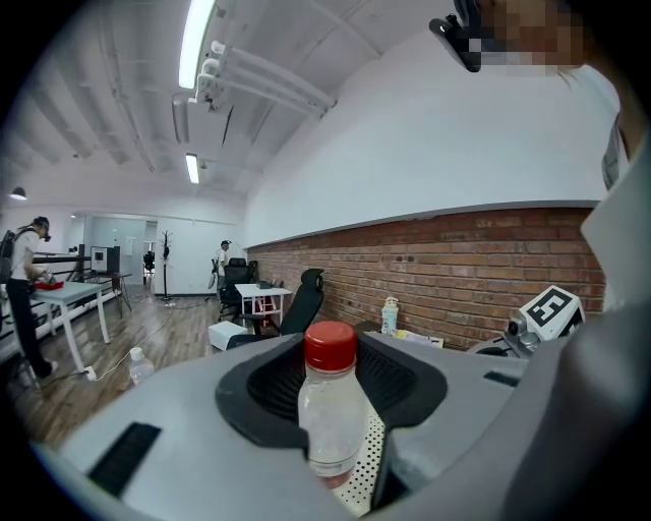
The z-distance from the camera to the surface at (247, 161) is 106.0 inches.
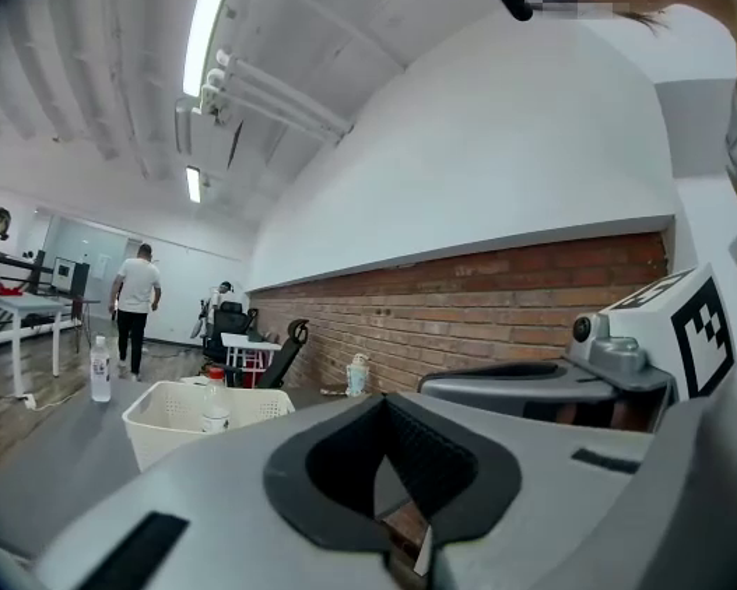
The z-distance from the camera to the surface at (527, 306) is 22.9 inches.
